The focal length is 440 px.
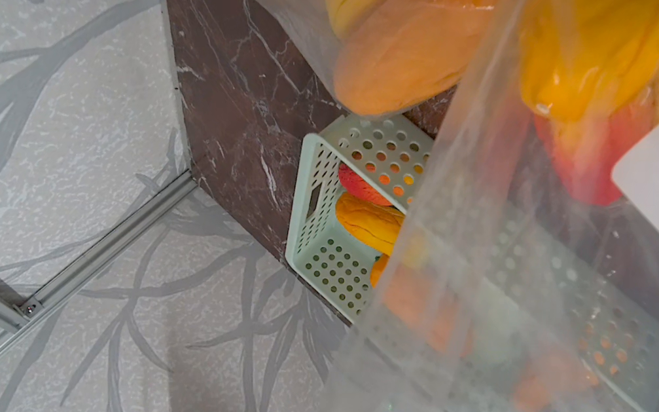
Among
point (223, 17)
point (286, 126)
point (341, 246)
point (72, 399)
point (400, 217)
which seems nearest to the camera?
point (400, 217)

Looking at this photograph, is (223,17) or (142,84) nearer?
(223,17)

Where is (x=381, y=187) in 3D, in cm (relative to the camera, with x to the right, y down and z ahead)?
(4.2, -1.3, 36.1)

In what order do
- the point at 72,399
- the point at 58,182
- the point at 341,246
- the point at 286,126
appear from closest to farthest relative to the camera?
1. the point at 286,126
2. the point at 341,246
3. the point at 58,182
4. the point at 72,399

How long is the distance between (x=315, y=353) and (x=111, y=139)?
1.647ft

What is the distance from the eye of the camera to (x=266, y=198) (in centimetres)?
71.4

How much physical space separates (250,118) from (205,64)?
8.6cm

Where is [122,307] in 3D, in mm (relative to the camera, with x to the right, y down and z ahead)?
(-391, 180, 811)

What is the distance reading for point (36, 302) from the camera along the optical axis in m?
0.762

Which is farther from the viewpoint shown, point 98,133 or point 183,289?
point 183,289

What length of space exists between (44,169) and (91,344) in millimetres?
319

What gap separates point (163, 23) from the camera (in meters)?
0.631

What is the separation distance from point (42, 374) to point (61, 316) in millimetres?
99

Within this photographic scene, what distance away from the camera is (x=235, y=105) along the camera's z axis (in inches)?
23.89

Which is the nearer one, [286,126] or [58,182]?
[286,126]

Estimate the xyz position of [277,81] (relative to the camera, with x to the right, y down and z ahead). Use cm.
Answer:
(-5.9, -12.6, 51.3)

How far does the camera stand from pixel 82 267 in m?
0.808

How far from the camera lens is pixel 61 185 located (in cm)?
66.6

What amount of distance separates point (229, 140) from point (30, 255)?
367mm

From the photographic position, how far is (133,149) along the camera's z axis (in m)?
0.748

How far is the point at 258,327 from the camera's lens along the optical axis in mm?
849

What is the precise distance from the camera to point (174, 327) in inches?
32.11

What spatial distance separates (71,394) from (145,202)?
1.158 ft
